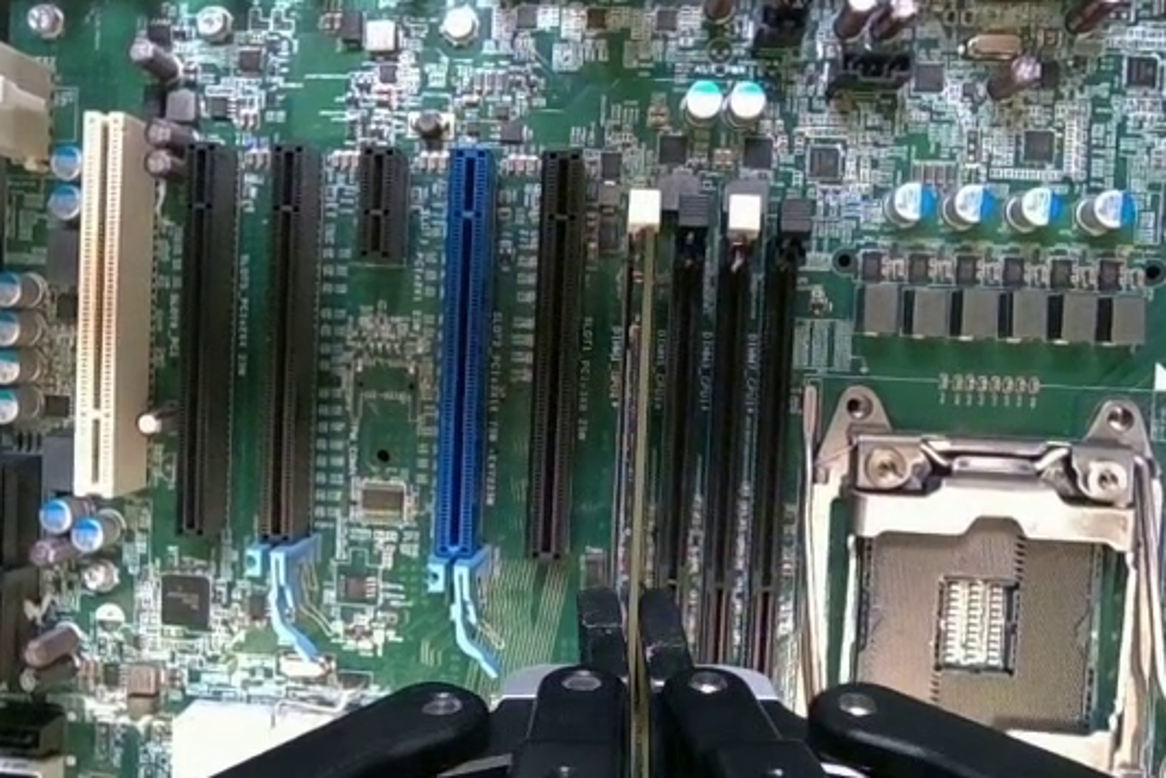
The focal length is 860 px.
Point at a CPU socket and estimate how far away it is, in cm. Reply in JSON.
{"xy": [979, 602], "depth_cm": 18.8}
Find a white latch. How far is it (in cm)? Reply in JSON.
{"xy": [647, 210], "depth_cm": 17.6}
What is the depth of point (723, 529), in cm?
19.2
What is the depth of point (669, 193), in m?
0.191
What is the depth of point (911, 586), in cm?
18.9
